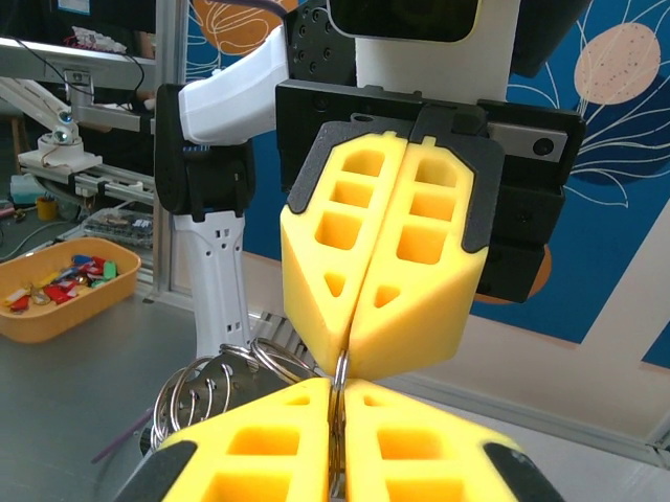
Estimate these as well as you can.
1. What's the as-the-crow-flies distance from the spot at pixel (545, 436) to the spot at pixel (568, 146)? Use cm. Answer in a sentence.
The direct distance between the spot at pixel (545, 436) and the spot at pixel (568, 146) works out to 72.2 cm.
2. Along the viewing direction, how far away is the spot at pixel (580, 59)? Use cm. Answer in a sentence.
The spot at pixel (580, 59) lies at roughly 55.6 cm from the camera.
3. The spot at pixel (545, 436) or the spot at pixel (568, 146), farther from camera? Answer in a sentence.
Of the spot at pixel (545, 436) and the spot at pixel (568, 146), the one sitting further away is the spot at pixel (545, 436).
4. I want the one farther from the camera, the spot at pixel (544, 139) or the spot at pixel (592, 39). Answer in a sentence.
Of the spot at pixel (544, 139) and the spot at pixel (592, 39), the more distant from the viewpoint is the spot at pixel (592, 39).
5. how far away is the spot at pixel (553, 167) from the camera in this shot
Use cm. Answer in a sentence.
The spot at pixel (553, 167) appears at a camera distance of 13.6 cm.
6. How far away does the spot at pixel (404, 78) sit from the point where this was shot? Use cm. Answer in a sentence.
From the viewpoint of this photo, the spot at pixel (404, 78) is 13.7 cm away.
